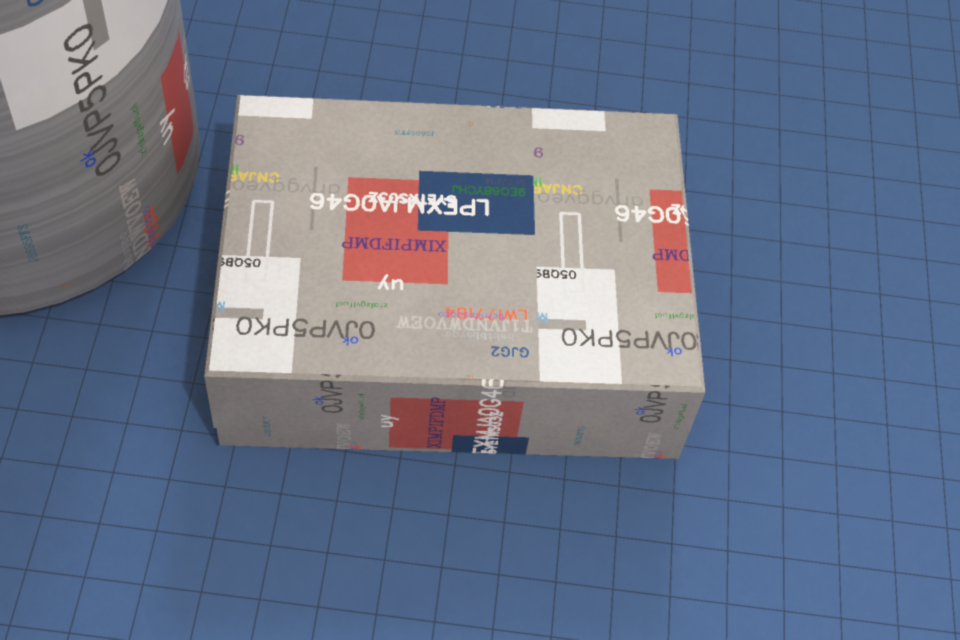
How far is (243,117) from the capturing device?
28.0cm

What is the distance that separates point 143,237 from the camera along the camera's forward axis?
28.2cm

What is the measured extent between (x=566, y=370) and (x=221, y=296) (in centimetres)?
6.3

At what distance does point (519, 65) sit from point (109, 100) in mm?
111

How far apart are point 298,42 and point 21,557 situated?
0.13m

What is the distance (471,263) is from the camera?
0.869ft

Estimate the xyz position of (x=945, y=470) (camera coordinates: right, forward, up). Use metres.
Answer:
(0.090, 0.279, -0.029)

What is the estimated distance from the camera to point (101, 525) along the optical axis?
0.26 m

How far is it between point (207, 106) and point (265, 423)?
0.09 m

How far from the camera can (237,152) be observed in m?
0.28

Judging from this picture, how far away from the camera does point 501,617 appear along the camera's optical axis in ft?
0.84

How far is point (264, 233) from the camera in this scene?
0.27 metres

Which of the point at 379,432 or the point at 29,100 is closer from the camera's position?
the point at 29,100

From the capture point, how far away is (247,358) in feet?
0.82

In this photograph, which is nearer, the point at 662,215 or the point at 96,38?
the point at 96,38

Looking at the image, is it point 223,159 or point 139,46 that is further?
point 223,159

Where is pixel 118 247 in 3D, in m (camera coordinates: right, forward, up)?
(-0.070, 0.277, 0.014)
